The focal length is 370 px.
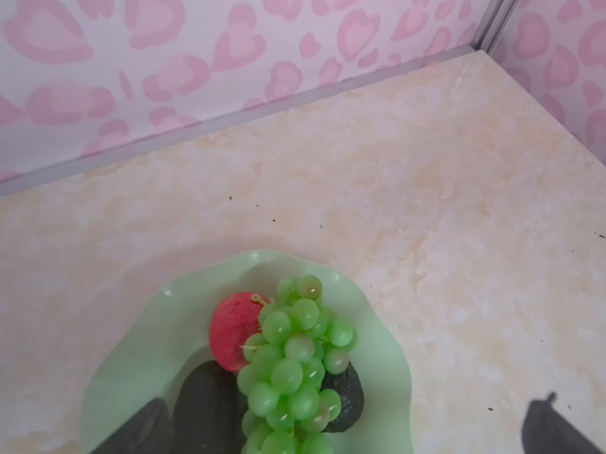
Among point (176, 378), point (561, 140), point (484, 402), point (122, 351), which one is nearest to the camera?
point (122, 351)

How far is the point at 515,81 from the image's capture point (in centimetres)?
57.7

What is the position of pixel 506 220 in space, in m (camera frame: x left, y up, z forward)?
(-0.260, 0.008, 0.436)

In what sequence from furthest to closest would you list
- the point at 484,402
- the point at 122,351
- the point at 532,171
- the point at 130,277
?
the point at 532,171 > the point at 130,277 > the point at 484,402 > the point at 122,351

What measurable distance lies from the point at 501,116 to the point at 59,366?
0.606 meters

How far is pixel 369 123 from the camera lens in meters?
0.499

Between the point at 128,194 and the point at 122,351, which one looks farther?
the point at 128,194

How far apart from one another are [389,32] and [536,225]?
33.6cm

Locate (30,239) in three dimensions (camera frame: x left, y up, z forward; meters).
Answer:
(0.255, -0.010, 0.383)

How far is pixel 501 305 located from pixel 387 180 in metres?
0.189

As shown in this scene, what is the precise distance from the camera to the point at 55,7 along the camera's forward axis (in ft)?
1.097

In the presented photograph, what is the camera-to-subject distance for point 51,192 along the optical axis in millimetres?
410

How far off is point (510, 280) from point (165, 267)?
0.371 meters

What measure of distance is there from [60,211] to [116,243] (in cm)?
6.8

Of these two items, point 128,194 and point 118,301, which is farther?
point 128,194

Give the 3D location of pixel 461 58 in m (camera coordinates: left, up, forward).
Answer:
(-0.276, 0.273, 0.595)

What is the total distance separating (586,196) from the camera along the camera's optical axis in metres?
0.467

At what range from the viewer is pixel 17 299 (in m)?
0.356

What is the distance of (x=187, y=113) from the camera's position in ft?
1.570

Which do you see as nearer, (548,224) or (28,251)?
(28,251)

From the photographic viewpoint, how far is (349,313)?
314mm

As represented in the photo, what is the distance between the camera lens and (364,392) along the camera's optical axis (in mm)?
302

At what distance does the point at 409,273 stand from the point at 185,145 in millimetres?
296
